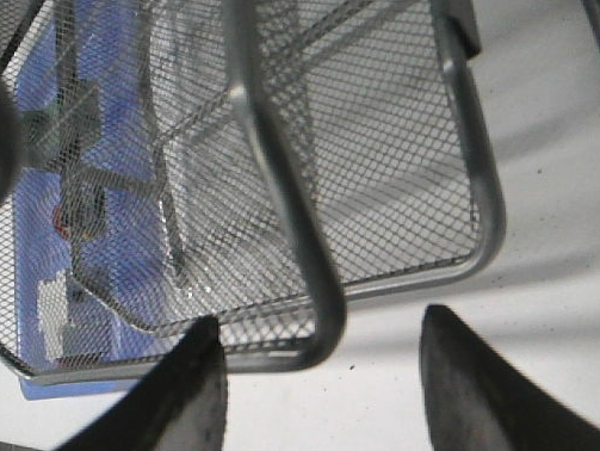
The camera is separated from the surface at x=446, y=425 by 2.9 inches.
From the lens, the surface at x=472, y=150 is about 5.3 inches away.
Subtracting the depth of the surface at x=315, y=360 from that of the surface at x=585, y=186 gives 2.8 inches.
The surface at x=566, y=137 lies at roughly 7.0 inches from the camera.
